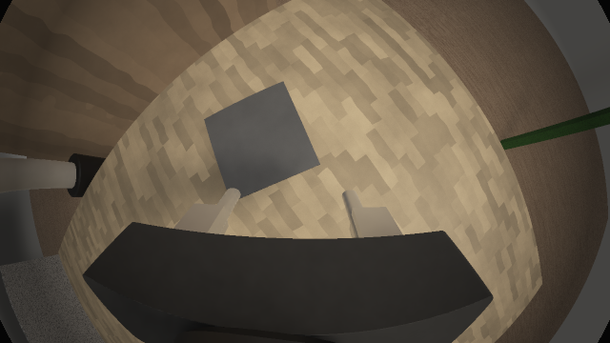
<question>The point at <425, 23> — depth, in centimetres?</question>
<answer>Depth: 119.4 centimetres.</answer>
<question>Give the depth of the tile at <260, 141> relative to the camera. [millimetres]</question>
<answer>That's 232 millimetres.</answer>
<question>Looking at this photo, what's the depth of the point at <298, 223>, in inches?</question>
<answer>About 9.0 inches.</answer>
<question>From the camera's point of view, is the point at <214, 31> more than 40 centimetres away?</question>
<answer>yes</answer>
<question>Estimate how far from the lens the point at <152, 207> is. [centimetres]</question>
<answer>24.1 centimetres from the camera.</answer>
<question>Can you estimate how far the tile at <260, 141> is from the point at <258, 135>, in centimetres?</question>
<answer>I'd say 0.7 centimetres.</answer>
